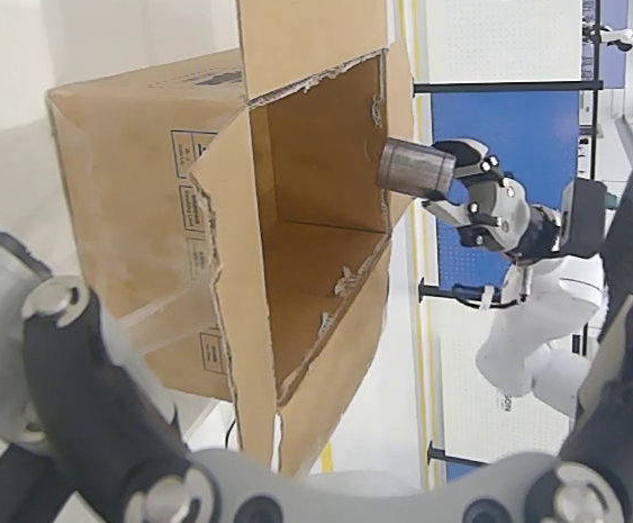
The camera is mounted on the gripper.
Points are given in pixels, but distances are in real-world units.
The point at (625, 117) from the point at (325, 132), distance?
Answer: 7539 mm
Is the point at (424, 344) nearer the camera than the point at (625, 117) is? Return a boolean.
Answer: true
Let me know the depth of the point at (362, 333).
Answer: 591 mm
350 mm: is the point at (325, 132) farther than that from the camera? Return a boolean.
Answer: true
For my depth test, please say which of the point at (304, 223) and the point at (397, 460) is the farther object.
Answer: the point at (397, 460)
